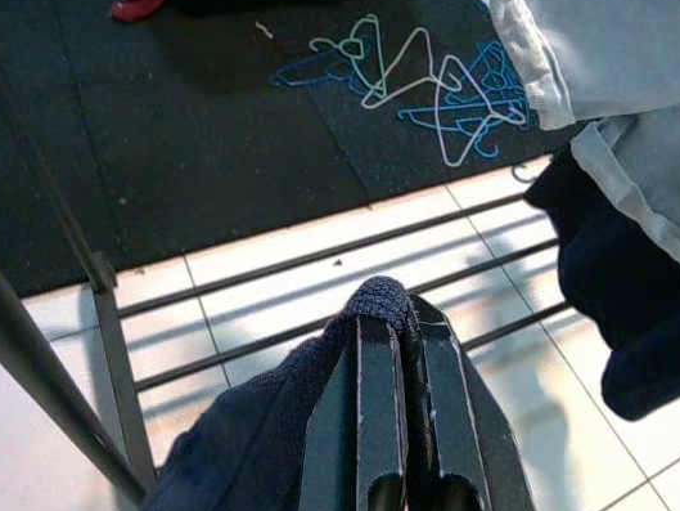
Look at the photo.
Let me know the depth of the point at (437, 363). Answer in millimeters. Roughly is fine.
83 mm
Using depth, how far is the point at (225, 218) from the point at (525, 160) (millimeters)? Roughly is fine.
688 mm
What's the range from the camera to the point at (638, 389) (millimeters)? Roughly is fine.
524 mm
Please tell me the depth of the point at (417, 120) as seen from the camera. Answer in millimeters. Roughly is fine.
1174 mm
Along the viewing direction, how far away is the point at (509, 242) (millimeters)? Roughly is fine.
1052 mm
